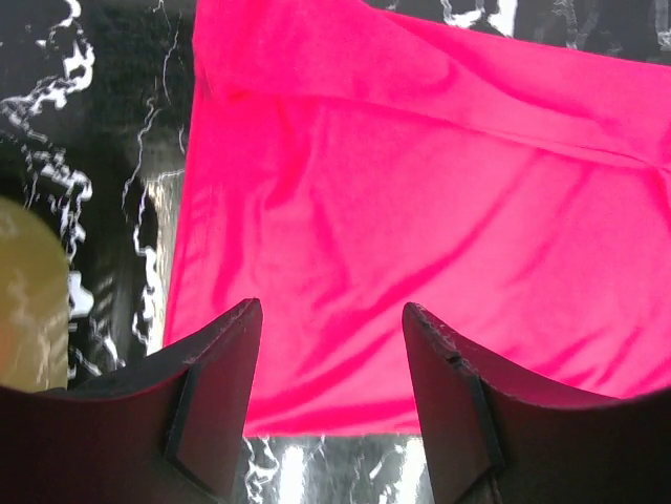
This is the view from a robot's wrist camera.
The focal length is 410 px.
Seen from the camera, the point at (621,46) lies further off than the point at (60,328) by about 6 centimeters.
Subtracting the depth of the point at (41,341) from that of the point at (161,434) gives -17 centimeters.
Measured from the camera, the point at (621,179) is 35 centimeters away.
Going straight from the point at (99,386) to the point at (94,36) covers 26 centimeters.
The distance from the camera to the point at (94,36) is 25 centimeters.
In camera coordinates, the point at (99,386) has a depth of 7 centimeters.
